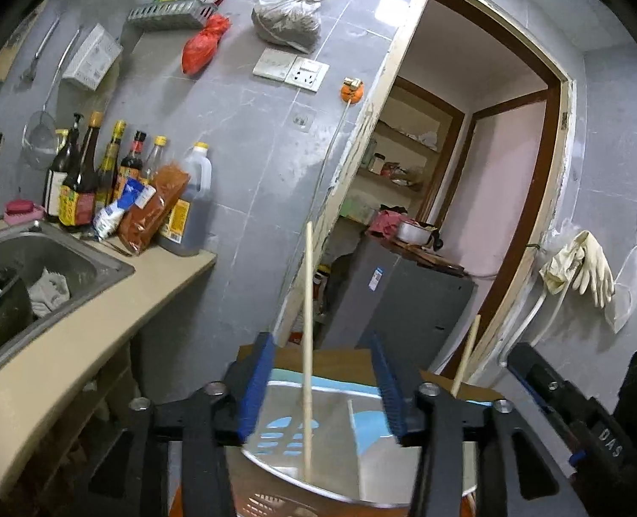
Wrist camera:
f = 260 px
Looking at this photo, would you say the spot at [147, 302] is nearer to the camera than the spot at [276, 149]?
yes

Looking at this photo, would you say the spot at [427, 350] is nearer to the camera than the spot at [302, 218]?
no

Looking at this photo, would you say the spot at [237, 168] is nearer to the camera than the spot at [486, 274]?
yes

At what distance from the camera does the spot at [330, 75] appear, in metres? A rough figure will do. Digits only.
0.53

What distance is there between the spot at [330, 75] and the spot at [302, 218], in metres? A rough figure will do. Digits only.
0.37

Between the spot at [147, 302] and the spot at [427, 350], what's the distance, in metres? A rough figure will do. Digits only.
1.25

